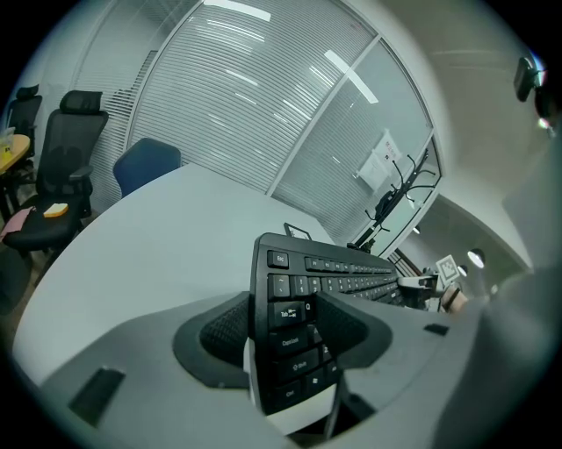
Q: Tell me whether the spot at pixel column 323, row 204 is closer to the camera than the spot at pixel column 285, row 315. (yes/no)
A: no
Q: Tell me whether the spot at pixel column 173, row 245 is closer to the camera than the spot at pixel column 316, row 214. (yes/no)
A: yes
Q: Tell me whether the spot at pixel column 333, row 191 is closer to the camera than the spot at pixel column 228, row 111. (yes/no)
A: no
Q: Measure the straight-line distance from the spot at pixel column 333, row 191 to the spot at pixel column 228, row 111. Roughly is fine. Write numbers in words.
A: nine hundred five millimetres
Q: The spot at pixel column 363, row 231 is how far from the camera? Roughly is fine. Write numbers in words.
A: one thousand two hundred seventy-two millimetres
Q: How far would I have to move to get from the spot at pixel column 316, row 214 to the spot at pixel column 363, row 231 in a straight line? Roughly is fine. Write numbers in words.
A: six hundred twenty millimetres
